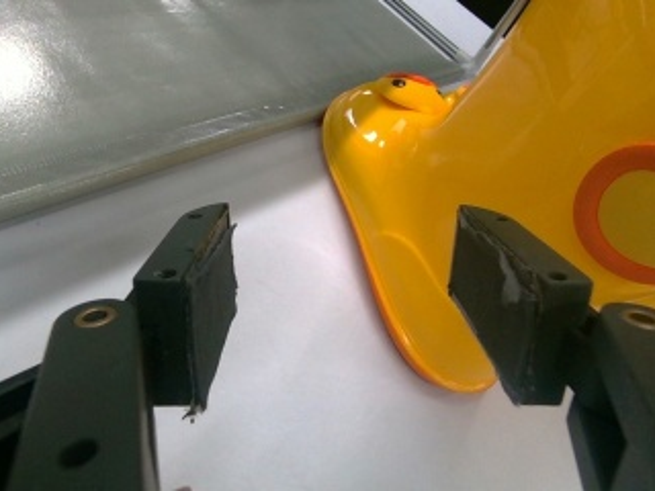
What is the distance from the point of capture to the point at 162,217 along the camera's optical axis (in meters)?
0.217

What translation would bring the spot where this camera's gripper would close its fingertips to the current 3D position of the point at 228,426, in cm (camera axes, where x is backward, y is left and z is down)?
(-6.6, 4.1, 7.6)

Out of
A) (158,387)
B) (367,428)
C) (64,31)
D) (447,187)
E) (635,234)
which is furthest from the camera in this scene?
(64,31)

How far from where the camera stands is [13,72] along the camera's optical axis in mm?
231

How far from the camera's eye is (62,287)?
0.180 meters

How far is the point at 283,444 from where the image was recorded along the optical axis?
0.583 feet

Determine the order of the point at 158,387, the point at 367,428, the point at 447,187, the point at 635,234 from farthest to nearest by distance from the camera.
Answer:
the point at 447,187
the point at 367,428
the point at 635,234
the point at 158,387

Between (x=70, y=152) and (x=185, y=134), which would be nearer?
(x=70, y=152)

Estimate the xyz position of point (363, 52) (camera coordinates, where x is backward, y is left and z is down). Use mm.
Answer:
(-382, -31, -166)

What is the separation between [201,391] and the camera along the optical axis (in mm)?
84

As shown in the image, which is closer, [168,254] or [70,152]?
[168,254]

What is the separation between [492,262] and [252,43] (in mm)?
294

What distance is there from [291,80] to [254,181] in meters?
0.106

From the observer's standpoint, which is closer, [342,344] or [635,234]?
[635,234]

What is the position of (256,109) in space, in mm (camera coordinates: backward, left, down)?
(-285, 46, -88)

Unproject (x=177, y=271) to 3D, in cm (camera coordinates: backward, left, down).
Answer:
(-7.8, 2.7, 0.5)

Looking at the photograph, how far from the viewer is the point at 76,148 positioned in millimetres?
218

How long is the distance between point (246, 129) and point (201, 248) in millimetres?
193

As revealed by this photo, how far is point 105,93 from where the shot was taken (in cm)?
24.7

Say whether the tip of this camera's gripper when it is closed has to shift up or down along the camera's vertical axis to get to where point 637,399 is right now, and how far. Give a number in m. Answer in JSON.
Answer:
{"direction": "down", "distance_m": 0.025}

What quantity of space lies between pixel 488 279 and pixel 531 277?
15 mm

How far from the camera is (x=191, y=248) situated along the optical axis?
87 mm

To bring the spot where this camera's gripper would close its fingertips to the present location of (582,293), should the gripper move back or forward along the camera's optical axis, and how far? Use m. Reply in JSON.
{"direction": "back", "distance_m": 0.029}

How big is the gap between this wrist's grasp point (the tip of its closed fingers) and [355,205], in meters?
0.148

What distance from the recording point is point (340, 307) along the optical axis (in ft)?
0.744

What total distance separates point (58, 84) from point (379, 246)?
0.196m

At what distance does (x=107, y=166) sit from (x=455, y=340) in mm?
192
